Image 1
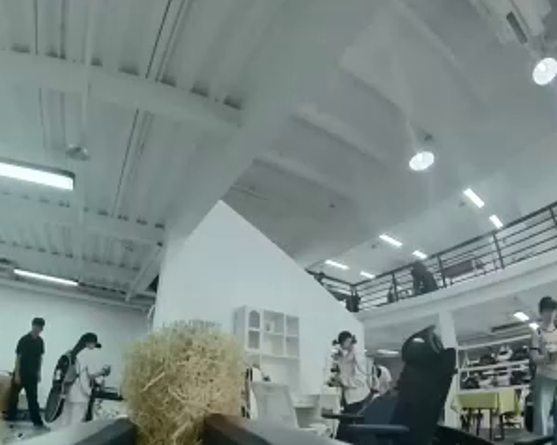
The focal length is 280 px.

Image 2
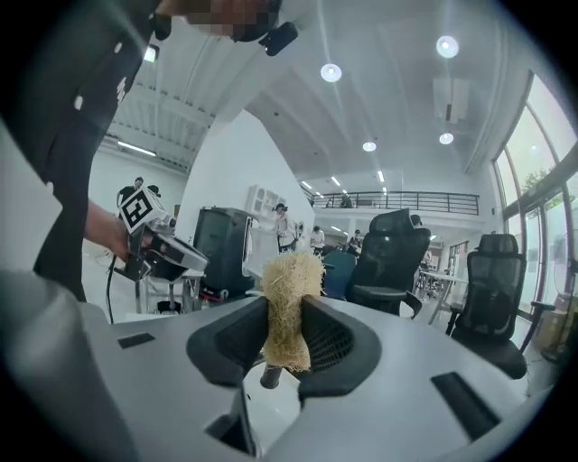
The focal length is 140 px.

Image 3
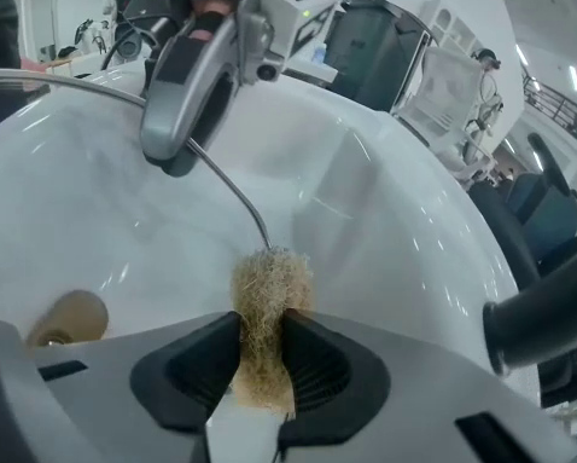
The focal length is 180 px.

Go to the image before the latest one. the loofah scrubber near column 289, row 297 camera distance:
0.3 feet
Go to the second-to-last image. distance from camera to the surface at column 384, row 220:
2.7 feet
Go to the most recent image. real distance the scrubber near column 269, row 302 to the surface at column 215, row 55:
0.5 feet
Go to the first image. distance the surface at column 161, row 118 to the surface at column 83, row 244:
8.9 feet
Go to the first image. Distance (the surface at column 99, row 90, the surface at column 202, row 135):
2.8 feet
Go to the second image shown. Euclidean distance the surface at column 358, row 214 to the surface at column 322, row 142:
12.8 feet
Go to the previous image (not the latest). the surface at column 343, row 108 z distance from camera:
13.0 feet
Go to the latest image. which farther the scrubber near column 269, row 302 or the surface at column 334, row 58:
the surface at column 334, row 58
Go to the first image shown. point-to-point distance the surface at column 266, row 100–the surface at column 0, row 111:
6.5 feet
